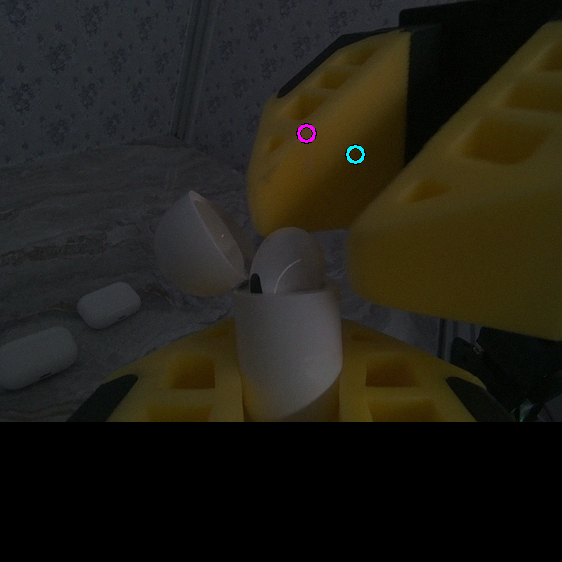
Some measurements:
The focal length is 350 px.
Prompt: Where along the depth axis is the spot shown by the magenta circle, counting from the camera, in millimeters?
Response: The spot shown by the magenta circle sits about 81 mm away.

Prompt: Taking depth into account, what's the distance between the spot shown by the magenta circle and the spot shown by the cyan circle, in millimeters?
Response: 19 mm

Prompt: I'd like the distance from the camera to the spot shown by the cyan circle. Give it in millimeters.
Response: Estimated at 94 mm.

